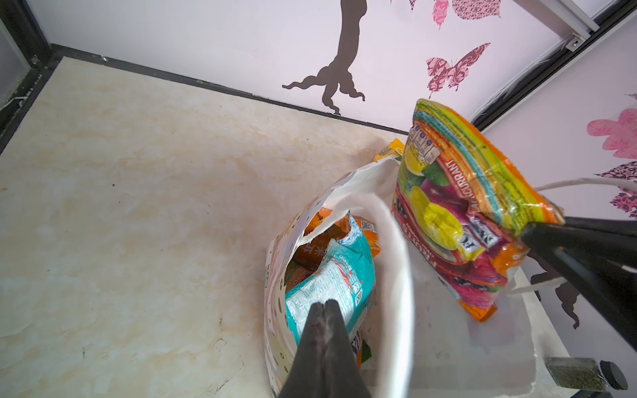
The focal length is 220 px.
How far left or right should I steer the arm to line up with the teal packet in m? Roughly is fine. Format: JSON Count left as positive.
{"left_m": -0.02}
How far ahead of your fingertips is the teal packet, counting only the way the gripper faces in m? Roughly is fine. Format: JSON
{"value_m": 0.09}
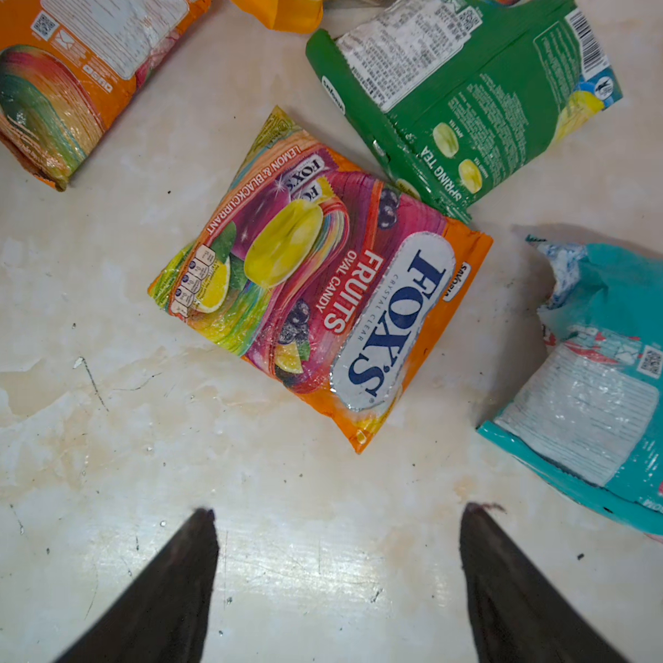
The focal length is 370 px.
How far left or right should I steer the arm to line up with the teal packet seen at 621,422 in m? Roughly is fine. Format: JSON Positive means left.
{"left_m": -0.14}
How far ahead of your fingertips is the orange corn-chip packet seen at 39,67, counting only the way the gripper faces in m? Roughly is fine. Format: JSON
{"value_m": 0.19}
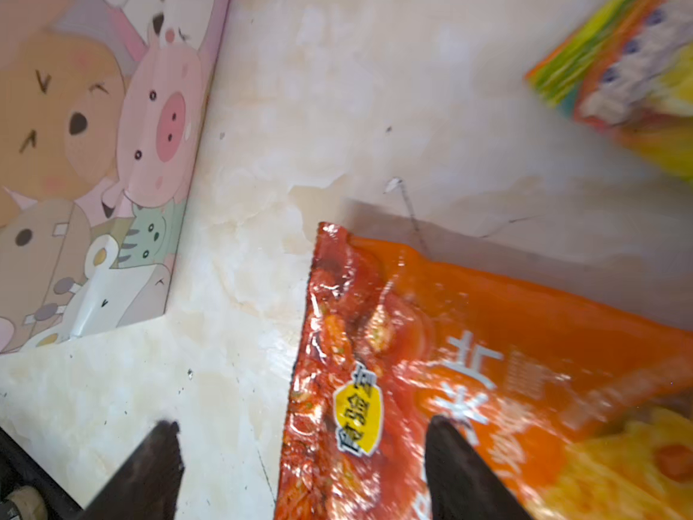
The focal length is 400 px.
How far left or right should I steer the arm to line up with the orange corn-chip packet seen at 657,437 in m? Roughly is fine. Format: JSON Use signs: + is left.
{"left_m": -0.10}
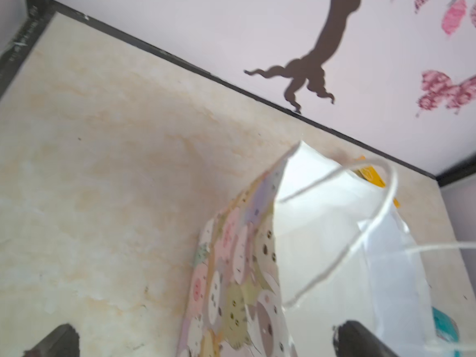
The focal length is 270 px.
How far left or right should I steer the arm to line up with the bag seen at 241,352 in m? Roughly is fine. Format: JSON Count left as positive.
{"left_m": -0.03}
